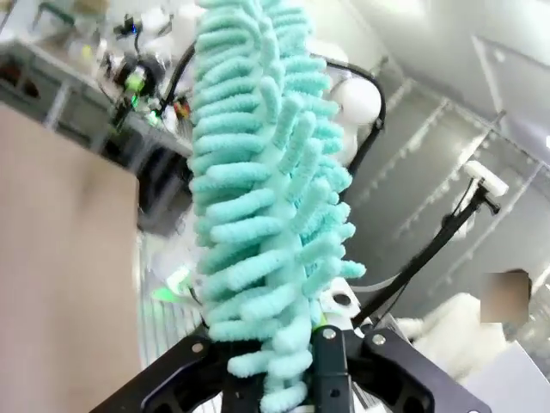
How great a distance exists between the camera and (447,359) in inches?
45.86

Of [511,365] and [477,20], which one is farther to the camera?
[477,20]

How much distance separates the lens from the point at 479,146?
2.175 metres

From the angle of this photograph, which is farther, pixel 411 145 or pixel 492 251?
pixel 411 145

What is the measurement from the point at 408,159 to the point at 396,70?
116.8cm

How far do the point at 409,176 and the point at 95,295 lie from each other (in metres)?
2.607

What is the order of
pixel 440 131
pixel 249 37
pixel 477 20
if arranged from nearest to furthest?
pixel 249 37, pixel 477 20, pixel 440 131

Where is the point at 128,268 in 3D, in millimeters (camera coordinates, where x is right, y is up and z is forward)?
(-327, -100, 607)

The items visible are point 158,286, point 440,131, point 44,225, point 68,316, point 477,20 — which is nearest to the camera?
point 68,316

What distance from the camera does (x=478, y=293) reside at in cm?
184.1

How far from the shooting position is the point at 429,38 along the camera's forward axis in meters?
2.111

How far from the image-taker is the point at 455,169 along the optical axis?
2290mm

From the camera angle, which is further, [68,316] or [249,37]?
[68,316]

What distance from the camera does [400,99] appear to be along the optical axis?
9.444 ft

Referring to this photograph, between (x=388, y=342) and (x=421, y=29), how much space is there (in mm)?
2874

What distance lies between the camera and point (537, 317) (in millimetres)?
1454

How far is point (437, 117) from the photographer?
2.530 metres

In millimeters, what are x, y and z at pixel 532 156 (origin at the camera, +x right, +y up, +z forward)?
(1942, 511, 1804)

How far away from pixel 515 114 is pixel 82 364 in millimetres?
2745

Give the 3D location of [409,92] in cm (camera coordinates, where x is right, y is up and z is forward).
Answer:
(132.6, 134.0, 283.3)

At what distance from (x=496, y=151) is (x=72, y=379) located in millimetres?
2794

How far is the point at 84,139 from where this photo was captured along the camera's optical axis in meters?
1.932

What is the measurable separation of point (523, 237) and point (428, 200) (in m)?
0.874
